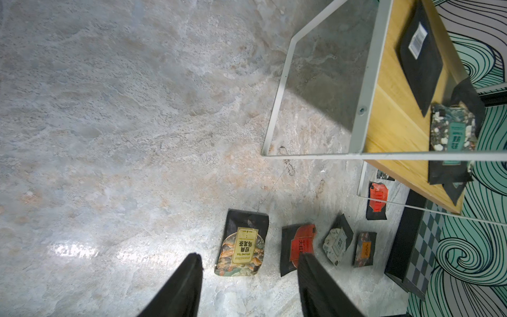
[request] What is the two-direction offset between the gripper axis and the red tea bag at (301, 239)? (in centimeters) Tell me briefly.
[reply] Move 9.5cm to the right and 18.2cm down.
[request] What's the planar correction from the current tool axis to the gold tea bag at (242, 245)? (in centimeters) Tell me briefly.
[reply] You'd move 1.2cm to the left and 14.4cm down.
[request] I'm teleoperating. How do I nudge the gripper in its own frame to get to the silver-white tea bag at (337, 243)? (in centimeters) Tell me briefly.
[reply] You'd move 18.3cm to the right, 22.5cm down and 19.8cm forward.
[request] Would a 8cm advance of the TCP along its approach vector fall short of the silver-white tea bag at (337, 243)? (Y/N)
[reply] Y
